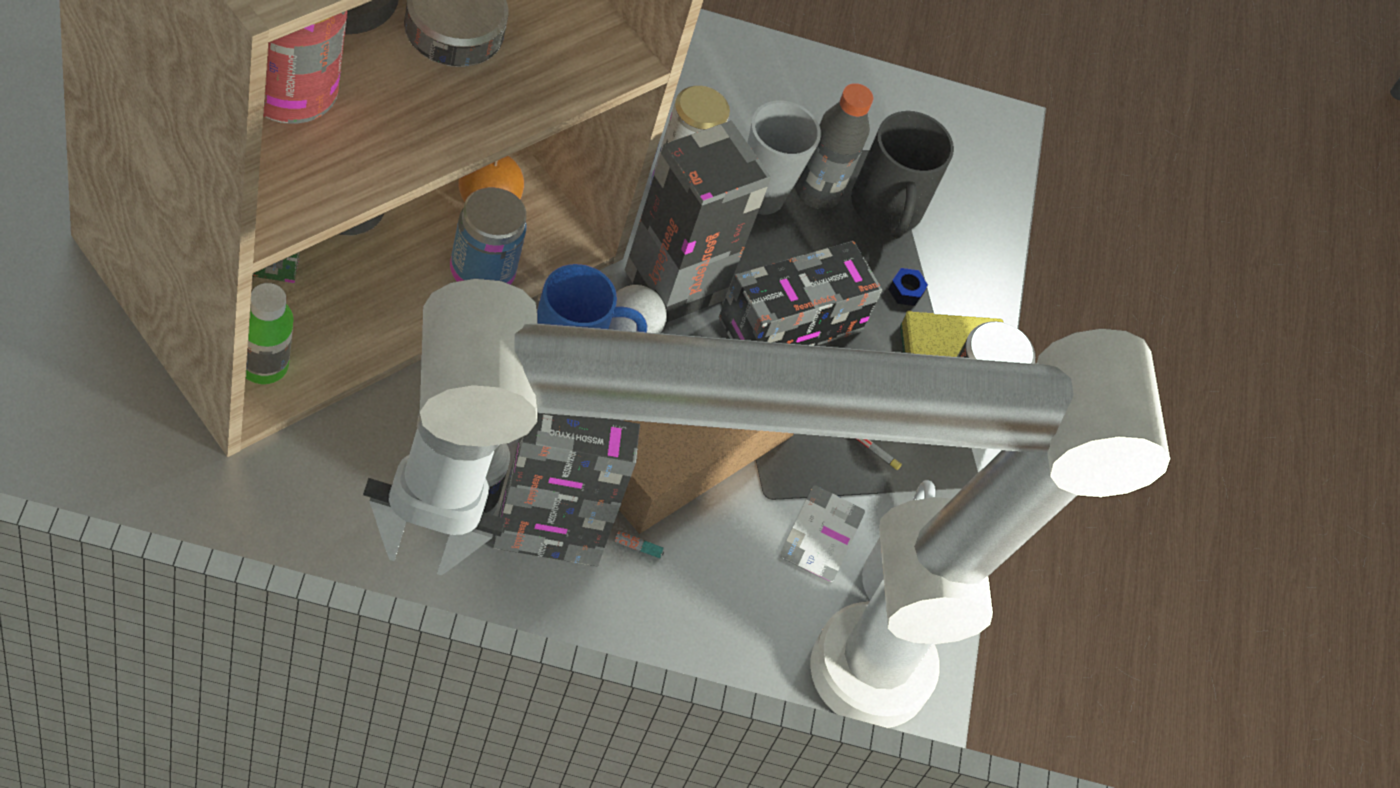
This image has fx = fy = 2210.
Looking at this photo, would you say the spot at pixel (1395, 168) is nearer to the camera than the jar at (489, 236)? no
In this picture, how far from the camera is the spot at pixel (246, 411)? about 6.4 feet
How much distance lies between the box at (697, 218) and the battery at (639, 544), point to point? about 1.0 feet
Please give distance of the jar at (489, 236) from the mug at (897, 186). about 1.4 feet
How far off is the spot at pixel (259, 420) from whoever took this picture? about 6.4 feet
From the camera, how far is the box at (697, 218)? about 6.5 feet
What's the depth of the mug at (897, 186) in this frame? about 7.1 feet
